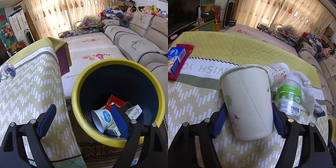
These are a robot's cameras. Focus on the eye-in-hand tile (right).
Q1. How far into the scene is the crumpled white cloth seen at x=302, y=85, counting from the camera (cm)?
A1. 17.1

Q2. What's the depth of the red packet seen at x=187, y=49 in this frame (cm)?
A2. 15.2

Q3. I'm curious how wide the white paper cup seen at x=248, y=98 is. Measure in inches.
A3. 2.2

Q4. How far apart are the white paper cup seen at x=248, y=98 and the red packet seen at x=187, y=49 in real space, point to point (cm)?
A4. 20.7

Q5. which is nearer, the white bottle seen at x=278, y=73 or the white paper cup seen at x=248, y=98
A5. white paper cup

